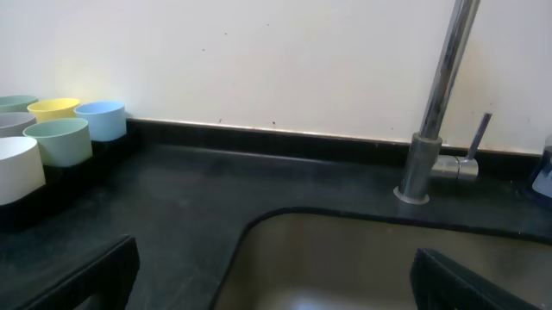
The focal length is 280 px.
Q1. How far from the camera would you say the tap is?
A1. Approx. 36.8 cm

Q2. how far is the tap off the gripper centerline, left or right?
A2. 19.5 cm right

